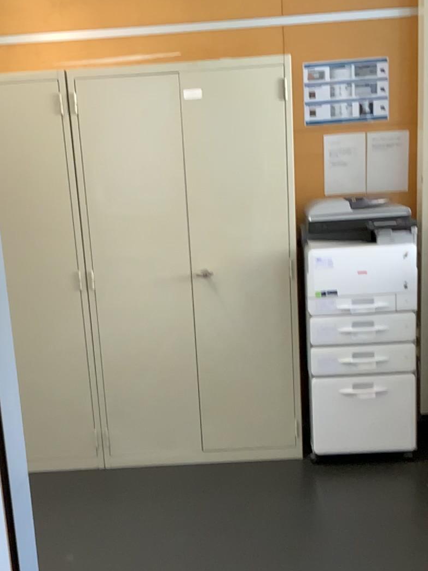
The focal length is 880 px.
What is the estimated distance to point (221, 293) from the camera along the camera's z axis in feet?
13.7

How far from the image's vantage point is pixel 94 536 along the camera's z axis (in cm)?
354

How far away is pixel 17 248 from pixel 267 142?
50.2 inches

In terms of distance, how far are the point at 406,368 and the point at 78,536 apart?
169 centimetres

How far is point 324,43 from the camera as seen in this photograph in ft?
14.6

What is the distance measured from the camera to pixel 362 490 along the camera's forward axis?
388 cm

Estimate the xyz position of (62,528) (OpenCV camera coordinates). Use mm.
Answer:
(-647, 1030, 3655)

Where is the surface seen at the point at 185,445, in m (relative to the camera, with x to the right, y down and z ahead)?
(-0.14, 0.79, 4.29)

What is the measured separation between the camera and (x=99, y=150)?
161 inches

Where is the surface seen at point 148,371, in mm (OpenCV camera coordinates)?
(-319, 421, 4247)

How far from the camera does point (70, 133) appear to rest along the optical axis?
13.4 feet

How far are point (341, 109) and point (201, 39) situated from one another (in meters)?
0.78

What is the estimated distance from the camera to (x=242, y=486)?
13.1 feet

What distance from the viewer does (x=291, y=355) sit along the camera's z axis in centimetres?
421

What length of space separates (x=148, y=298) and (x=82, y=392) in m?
0.57

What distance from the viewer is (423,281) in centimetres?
418
